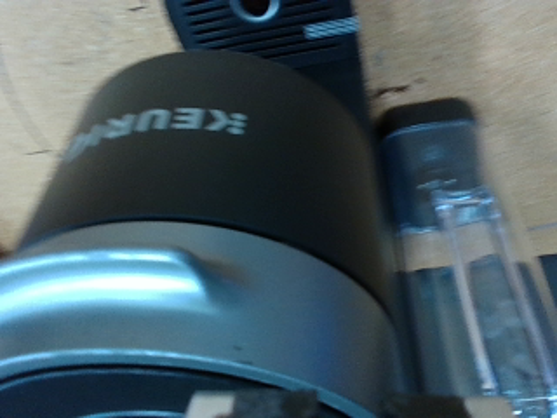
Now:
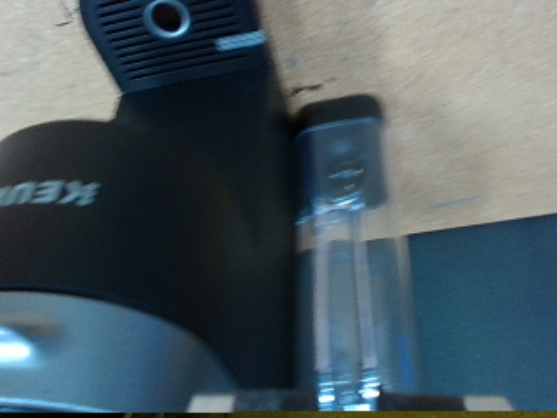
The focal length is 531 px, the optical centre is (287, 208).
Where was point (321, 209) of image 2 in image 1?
[442, 204]
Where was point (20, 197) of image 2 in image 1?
[154, 123]
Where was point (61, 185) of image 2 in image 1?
[203, 113]
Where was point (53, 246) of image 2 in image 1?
[206, 176]
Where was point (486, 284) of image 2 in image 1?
out of view
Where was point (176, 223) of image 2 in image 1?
[335, 173]
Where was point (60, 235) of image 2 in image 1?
[212, 165]
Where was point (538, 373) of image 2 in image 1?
out of view
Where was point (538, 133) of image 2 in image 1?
out of view
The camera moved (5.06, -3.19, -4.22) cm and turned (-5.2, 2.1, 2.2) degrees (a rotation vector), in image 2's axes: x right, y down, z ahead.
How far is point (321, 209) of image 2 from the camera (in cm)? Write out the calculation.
Same point in image 1: (442, 204)
Lens distortion: small
Corrected for the turn = (442, 204) rotated by (5.2, -2.1, -2.2) degrees = (421, 150)
Disparity in x = 421 - 321 = 100 px
Pixels from centre = 421 - 287 = 134 px
Depth = (focal length * move right - pixels from centre * move ahead) / disparity = (531 * 5.06 - 134 * (-4.22)) / 100 = (2686.86 - (-565.48)) / 100 = 3252.34 / 100 = 32.5 cm
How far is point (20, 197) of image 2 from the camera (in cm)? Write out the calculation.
Same point in image 1: (154, 123)
Lens distortion: small
Corrected for the turn = (154, 123) rotated by (5.2, -2.1, -2.2) degrees = (126, 77)
Disparity in y = 77 - 197 = -120 px
Pixels from centre = 77 - 208 = -131 px
Depth = (focal length * move down - pixels from centre * move ahead) / disparity = (531 * (-3.19) - (-131) * (-4.22)) / (-120) = (-1693.89 - 552.82) / (-120) = -2246.71 / (-120) = 18.7 cm
